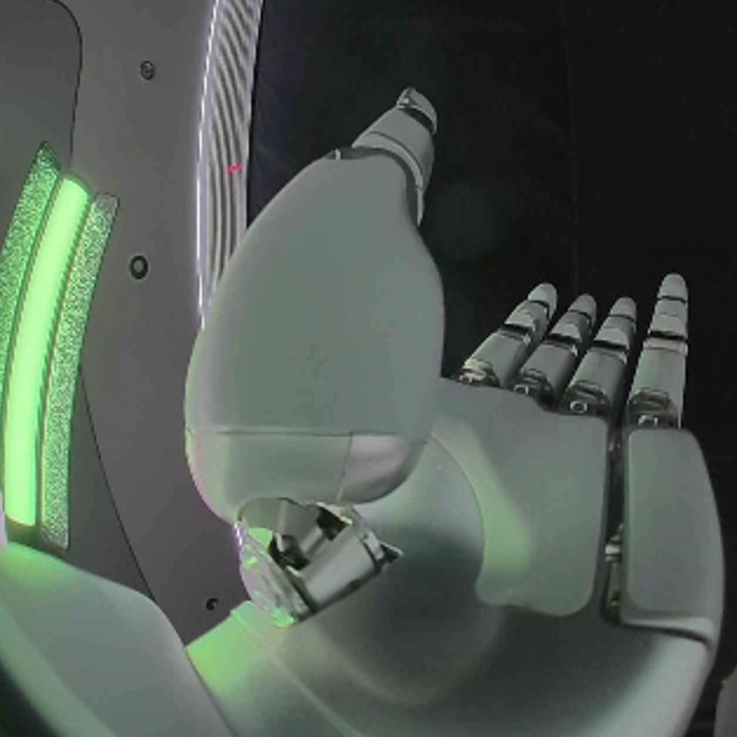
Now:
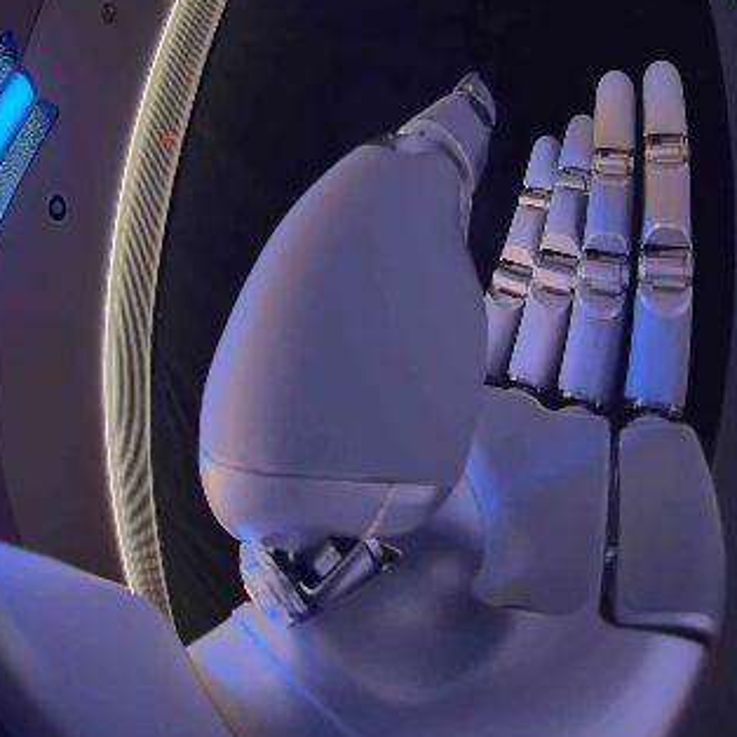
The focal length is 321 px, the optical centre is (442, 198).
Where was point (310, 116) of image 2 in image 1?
[371, 109]
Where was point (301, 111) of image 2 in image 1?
[360, 107]
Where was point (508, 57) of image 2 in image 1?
out of view
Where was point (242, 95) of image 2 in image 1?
[297, 105]
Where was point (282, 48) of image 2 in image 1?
[327, 47]
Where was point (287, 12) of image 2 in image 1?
[324, 9]
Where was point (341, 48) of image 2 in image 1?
[388, 30]
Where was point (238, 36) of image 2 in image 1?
[279, 47]
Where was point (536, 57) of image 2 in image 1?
out of view
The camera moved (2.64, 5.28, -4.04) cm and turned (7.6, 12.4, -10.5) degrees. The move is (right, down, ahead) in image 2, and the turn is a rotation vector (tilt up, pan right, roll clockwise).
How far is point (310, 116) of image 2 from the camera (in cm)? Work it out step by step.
Match in image 1: (371, 109)
Lens distortion: too large to triangulate
Estimated depth ≈ 84.6 cm
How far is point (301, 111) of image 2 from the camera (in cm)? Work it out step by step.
Match in image 1: (360, 107)
Lens distortion: too large to triangulate
Estimated depth ≈ 86.1 cm
